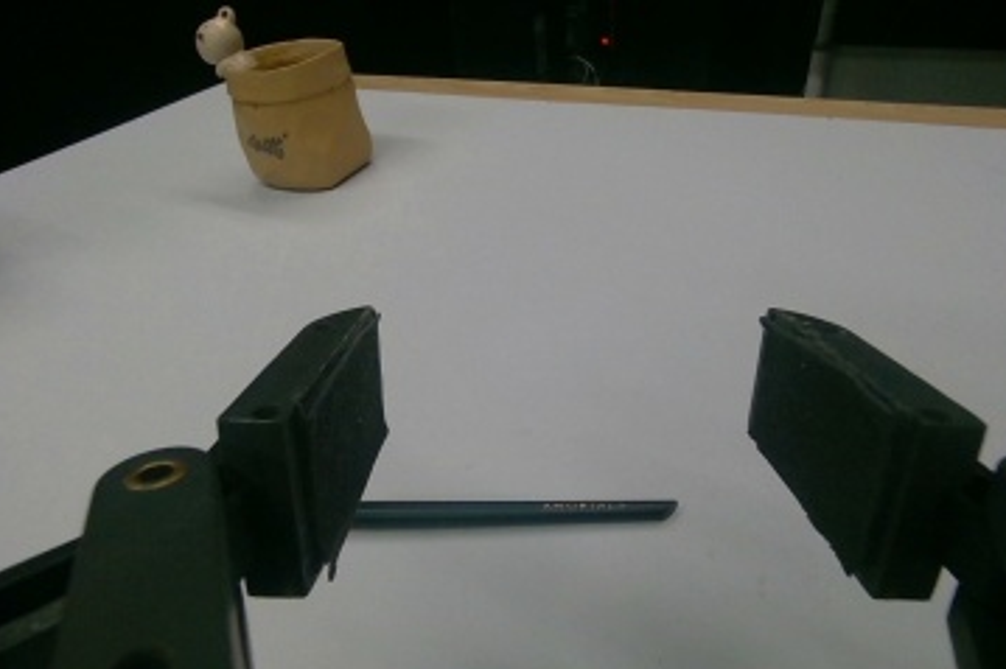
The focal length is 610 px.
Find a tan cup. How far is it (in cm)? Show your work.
Position in the image: (304, 138)
Endpoints: (238, 134), (353, 100)
Size in pixels = √((353 − 238)² + (134 − 100)²) = 120 px
Physical size ≈ 7.5 cm
Distance from the camera = focal length × physical size / size in pixels = 610 × 7.5 / 120 = 38.1 cm
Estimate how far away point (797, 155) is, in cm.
34.3
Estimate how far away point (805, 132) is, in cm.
36.3
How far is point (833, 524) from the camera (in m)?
0.084
